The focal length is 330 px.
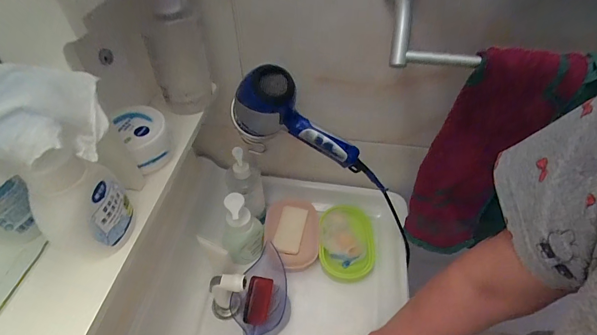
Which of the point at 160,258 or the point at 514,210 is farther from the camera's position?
the point at 160,258

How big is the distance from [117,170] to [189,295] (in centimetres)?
41.5

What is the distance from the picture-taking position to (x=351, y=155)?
49.1 centimetres

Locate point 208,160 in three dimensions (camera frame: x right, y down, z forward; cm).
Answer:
(-20.1, -1.6, 73.7)

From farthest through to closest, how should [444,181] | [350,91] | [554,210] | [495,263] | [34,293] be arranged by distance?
[350,91] → [444,181] → [495,263] → [34,293] → [554,210]

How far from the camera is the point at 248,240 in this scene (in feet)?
2.055

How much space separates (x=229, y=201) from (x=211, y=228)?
0.231 m

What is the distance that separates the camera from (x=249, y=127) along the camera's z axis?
1.647ft

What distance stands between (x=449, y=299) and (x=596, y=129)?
24.6 centimetres

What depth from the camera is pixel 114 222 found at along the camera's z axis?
33.7cm

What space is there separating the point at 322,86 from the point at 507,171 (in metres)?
0.338

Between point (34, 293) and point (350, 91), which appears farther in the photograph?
point (350, 91)

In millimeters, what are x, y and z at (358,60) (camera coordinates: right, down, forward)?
(109, -194, 596)

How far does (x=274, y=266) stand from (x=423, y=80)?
40.3 cm

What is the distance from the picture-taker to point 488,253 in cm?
36.4

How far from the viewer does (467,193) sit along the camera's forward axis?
493mm

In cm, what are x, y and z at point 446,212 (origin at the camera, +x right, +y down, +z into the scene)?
(23.8, 7.3, 52.7)

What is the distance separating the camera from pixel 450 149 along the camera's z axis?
1.463ft

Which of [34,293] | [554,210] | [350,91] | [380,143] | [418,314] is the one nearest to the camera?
[554,210]

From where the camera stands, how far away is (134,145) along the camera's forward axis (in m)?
0.388

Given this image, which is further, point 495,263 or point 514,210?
point 495,263

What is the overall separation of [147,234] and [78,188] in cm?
41.4

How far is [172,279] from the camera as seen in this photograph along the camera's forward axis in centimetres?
68.0
